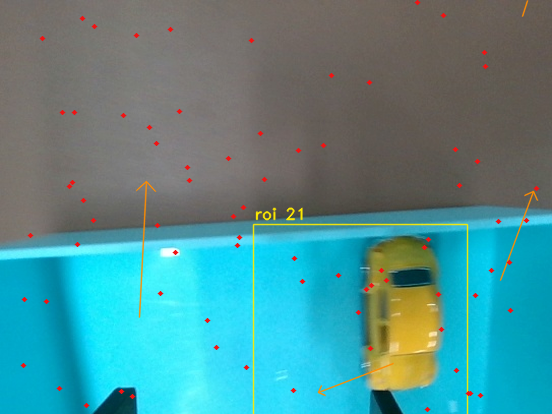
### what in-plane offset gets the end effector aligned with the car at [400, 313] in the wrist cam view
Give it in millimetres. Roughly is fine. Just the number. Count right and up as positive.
76, 23

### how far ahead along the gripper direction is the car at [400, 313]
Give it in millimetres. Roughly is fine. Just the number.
51

